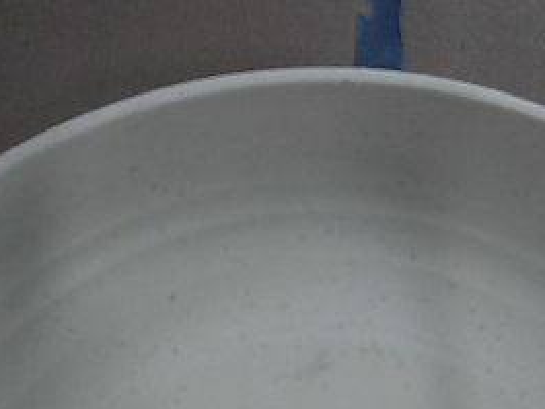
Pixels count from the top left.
I need to know: is the spot at pixel (208,132) nearer the camera than the spot at pixel (35,48) is?
Yes.
Check: the spot at pixel (492,153) nearer than 11 centimeters to camera?
No.
I need to know: is the spot at pixel (153,375) over 40 centimeters from the camera?
No.
